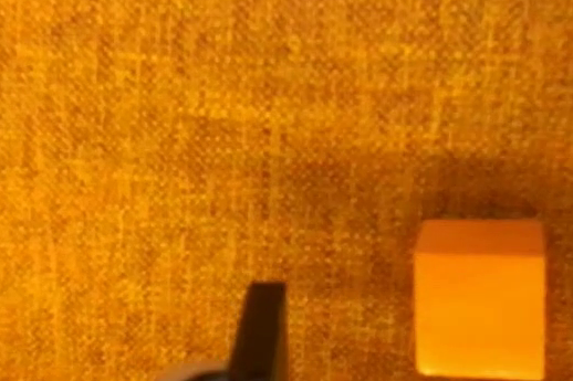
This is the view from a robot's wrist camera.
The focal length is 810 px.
(1) In the real world, how wide is the orange block at 481,300, in m?
Solution: About 0.025 metres across.
(2) Give me the range from the camera to the orange block at 481,300. (in m)
Solution: 0.152 metres, roughly.
